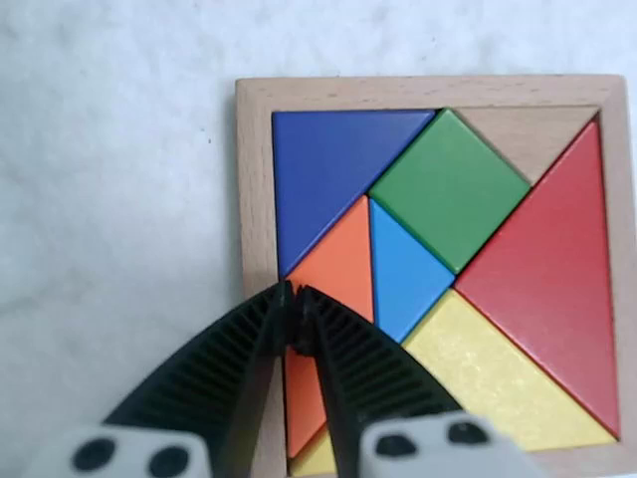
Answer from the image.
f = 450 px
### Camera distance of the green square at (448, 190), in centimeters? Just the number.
13

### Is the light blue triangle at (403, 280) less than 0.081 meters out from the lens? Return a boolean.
false

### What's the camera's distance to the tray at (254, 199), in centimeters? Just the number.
13

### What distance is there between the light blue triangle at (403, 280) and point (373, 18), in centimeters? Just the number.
8

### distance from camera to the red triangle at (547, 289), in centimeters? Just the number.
13

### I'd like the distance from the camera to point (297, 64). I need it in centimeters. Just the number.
14

